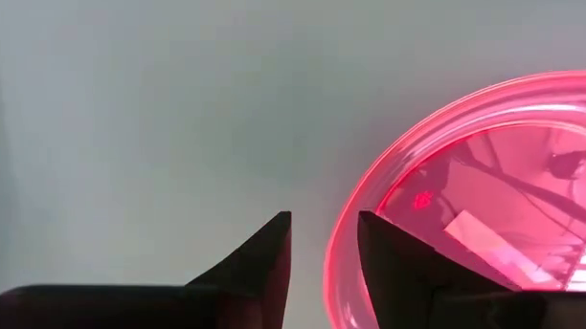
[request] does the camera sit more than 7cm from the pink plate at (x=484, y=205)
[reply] yes
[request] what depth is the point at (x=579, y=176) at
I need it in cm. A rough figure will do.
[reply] Approximately 11cm.
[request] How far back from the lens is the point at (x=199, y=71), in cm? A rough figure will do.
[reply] Roughly 11cm.
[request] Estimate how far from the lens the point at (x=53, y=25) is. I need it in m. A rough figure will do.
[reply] Depth: 0.11m.
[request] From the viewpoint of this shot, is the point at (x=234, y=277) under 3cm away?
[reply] no
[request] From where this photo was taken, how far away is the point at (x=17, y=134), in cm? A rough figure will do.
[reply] Roughly 13cm.
